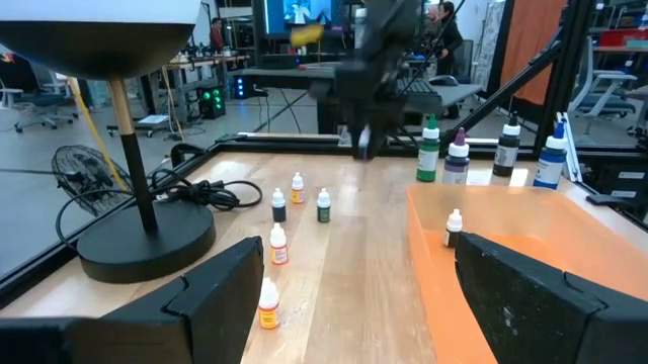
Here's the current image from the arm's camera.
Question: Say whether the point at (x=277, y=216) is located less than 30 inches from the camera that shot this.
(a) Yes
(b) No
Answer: a

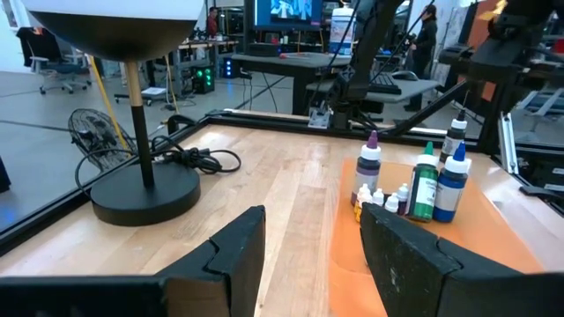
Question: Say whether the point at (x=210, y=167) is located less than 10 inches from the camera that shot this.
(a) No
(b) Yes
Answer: a

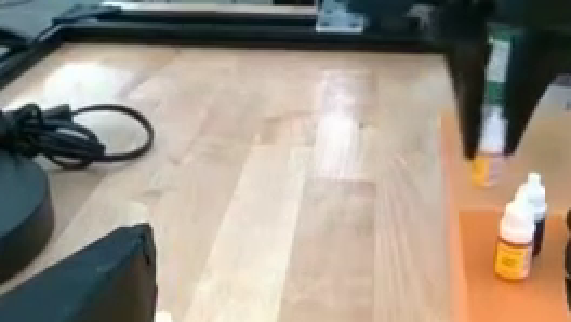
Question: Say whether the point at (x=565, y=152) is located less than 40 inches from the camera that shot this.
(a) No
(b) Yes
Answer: b

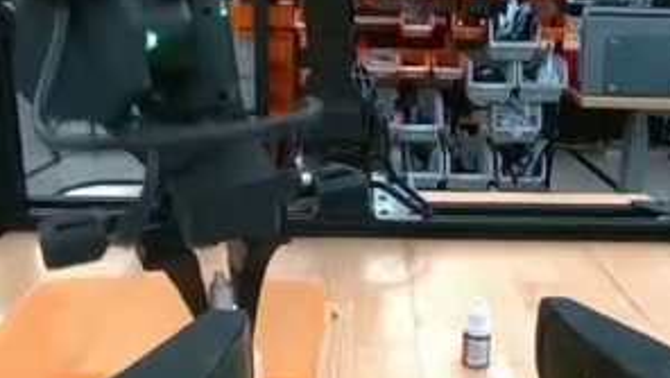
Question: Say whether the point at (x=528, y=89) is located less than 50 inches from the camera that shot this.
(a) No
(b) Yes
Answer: a

